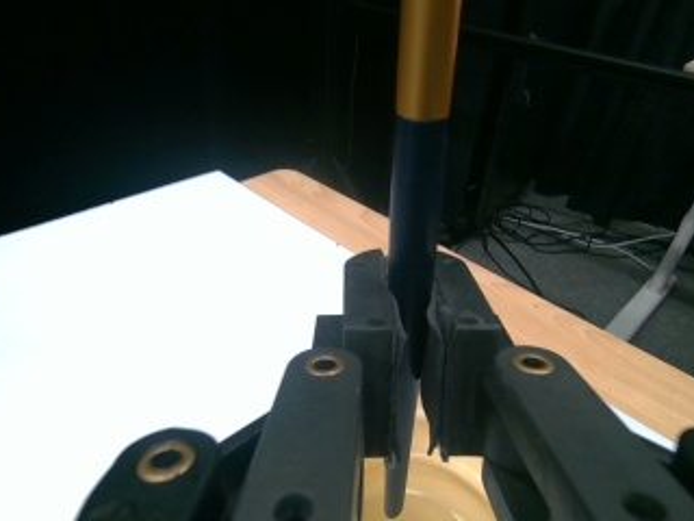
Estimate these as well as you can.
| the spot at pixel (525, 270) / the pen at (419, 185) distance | 167.8cm |
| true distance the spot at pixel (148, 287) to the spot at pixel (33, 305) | 7.8cm |
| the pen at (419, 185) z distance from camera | 8.0cm |
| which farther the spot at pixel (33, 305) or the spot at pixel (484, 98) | The spot at pixel (484, 98) |
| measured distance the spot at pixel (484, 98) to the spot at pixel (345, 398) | 146.2cm |
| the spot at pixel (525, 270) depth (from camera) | 164.0cm |
